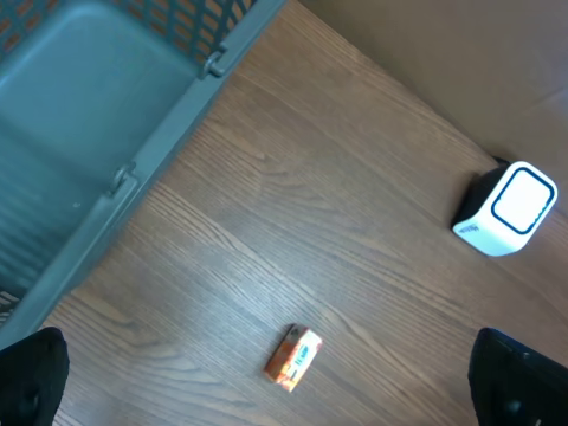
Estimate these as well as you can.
Pick the nearer of the point at (514, 79) and the point at (387, 101).
(A) the point at (514, 79) (B) the point at (387, 101)
(A)
If I'm looking through this camera, how far away is the point at (342, 243)?
(A) 565 millimetres (B) 1176 millimetres (C) 815 millimetres
(A)
How far into the scene is the point at (352, 236), counting from the camera?
(A) 293 millimetres (B) 150 millimetres (C) 572 millimetres
(C)
The point at (414, 253) and the point at (352, 236): distance?
(A) 30 millimetres (B) 106 millimetres (C) 202 millimetres (D) 56 millimetres
(B)
Is the point at (482, 97) out past 400 millimetres from the camera?
(A) No (B) Yes
(B)
need distance the point at (514, 79) to the point at (482, 97)
(A) 53 millimetres (B) 113 millimetres
(A)
Depth estimate for the point at (414, 253), please.
(A) 334 millimetres (B) 597 millimetres
(B)
How far away does the point at (380, 134) sit from the point where this was shot?
(A) 2258 millimetres (B) 622 millimetres (C) 1186 millimetres
(B)
